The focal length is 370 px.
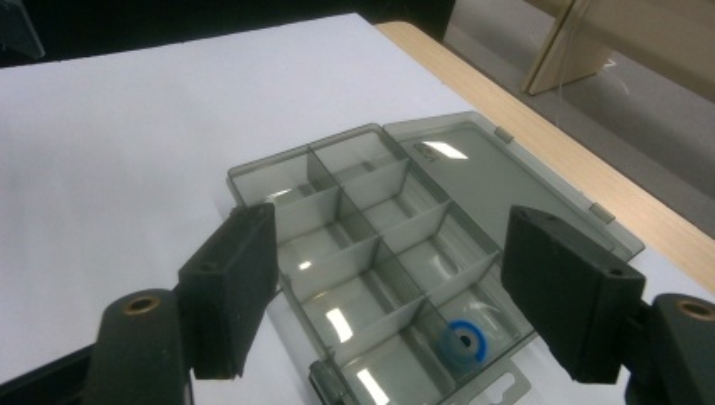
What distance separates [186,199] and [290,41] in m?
0.28

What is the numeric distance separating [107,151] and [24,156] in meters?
0.06

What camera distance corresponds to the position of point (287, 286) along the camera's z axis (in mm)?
208

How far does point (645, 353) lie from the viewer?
0.06 m

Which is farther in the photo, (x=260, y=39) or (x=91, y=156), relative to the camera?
(x=260, y=39)

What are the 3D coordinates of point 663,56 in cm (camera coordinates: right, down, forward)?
(103.2, -49.1, 122.5)

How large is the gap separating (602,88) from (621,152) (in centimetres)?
50.0

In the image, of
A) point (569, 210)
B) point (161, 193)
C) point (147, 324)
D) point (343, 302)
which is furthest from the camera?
point (569, 210)

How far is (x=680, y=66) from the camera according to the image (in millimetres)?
1197

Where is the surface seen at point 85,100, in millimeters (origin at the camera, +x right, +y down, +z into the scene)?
(-263, -99, 353)

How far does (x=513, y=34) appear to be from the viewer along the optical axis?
216.4 cm

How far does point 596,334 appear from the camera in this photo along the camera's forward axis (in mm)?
69

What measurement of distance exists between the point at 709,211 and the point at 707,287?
138.6 centimetres

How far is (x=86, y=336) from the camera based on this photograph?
216mm

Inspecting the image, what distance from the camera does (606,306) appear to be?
0.07 meters

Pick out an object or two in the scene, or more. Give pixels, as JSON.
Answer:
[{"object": "small blue ring", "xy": [462, 343]}]

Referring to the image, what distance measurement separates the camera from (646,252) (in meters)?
0.30

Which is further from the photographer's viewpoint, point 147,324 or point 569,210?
point 569,210
